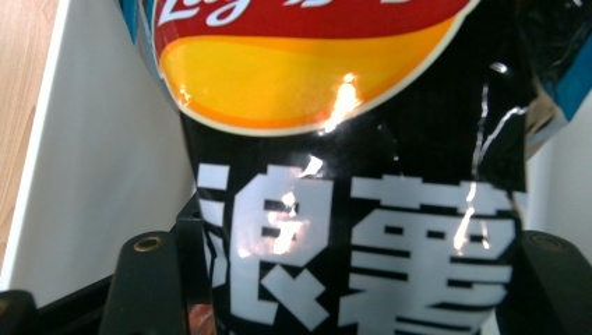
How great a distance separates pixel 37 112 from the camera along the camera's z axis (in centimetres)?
10.5

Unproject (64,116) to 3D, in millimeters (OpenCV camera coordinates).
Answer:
(-85, -19, 110)

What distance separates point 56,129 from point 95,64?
0.029 m

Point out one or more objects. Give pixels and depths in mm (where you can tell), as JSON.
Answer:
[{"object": "bin wall", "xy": [105, 173], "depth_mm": 128}, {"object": "bag", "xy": [349, 210]}]

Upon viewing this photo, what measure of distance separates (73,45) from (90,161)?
1.73 inches

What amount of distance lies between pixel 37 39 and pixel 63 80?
162mm

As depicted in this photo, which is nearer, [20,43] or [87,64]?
[87,64]

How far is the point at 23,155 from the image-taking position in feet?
0.691

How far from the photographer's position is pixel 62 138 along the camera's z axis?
110 millimetres

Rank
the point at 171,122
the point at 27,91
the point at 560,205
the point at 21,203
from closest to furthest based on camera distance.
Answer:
1. the point at 21,203
2. the point at 560,205
3. the point at 171,122
4. the point at 27,91

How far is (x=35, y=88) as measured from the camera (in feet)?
0.702

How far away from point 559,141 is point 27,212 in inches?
8.26

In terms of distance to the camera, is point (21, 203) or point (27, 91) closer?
point (21, 203)

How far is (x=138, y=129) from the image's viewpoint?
0.141 m

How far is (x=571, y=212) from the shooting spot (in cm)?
12.2

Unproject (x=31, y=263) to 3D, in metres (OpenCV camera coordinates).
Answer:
(-0.093, 0.034, 0.106)

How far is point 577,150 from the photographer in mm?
123

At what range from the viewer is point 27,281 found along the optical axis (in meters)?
0.106
